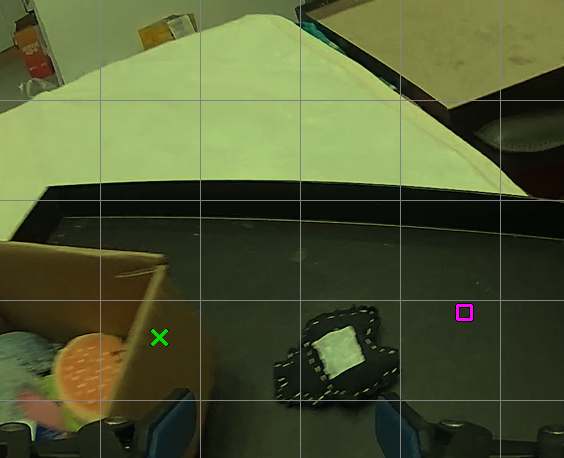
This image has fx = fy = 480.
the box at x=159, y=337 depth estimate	6.8 inches
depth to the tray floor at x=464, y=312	10.0 inches
